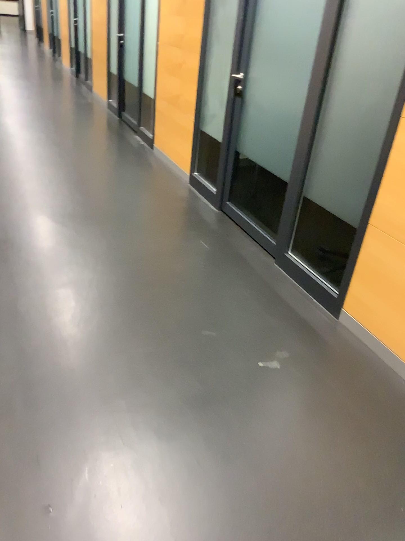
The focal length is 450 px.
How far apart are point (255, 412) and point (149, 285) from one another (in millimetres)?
1035

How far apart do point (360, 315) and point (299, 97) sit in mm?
1350

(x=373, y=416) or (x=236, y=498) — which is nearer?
(x=236, y=498)

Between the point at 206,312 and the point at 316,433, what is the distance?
0.87m

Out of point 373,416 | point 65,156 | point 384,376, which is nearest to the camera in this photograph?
point 373,416

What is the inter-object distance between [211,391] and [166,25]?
349 cm

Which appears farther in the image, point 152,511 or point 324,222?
point 324,222

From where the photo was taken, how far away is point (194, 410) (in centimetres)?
181

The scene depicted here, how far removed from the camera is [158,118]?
4.46 meters

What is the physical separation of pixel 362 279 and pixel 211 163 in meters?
2.11

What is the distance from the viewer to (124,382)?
74.8 inches

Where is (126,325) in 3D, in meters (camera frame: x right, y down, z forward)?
(-0.37, 0.30, 2.24)

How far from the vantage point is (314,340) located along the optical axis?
2309 millimetres

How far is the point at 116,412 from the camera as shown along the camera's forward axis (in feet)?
5.76

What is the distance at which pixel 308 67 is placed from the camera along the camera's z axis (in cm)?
253

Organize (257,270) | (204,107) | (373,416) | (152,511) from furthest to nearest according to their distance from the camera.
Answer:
(204,107), (257,270), (373,416), (152,511)

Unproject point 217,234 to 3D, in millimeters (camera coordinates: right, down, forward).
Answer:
(114, -219, 3277)

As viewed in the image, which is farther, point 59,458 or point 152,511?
point 59,458

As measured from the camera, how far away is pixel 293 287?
8.86 ft

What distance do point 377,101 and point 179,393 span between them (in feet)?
5.21

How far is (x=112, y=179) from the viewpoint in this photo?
402 centimetres

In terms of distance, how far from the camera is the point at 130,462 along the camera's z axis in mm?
1565

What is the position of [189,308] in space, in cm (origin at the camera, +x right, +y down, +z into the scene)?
(-6, 24, 243)
